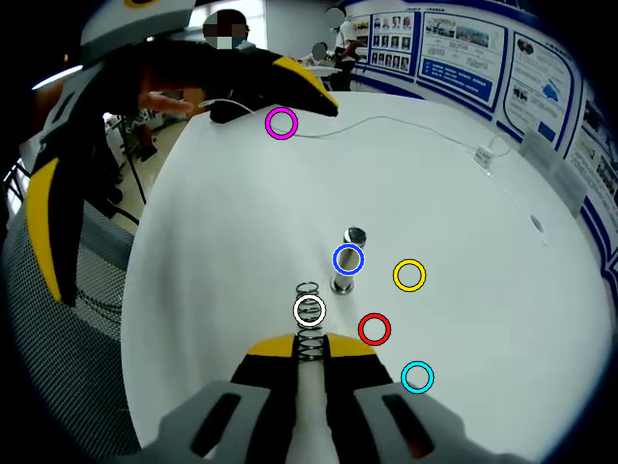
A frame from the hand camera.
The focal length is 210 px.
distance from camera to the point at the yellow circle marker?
15 cm

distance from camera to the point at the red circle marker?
12 cm

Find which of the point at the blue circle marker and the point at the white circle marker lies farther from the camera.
the point at the white circle marker

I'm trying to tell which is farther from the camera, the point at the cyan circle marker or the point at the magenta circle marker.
the point at the magenta circle marker

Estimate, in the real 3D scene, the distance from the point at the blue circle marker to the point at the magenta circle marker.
35 cm

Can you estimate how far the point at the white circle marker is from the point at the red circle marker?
5 cm

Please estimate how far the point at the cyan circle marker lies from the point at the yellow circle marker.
8 cm

